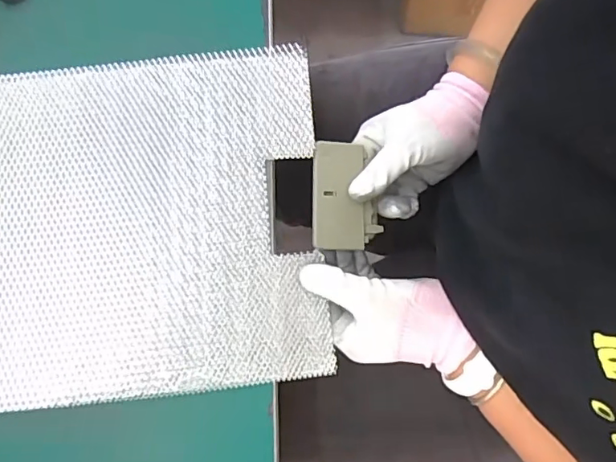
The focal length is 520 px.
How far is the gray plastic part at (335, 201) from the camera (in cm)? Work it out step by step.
Endpoints: (346, 143), (346, 252)
Physical span ≈ 8.7 cm
Span in pixels = 252 − 143 = 109 px
Distance = focal length × physical span ÷ span in pixels = 520 × 8.7 ÷ 109 = 41.5 cm
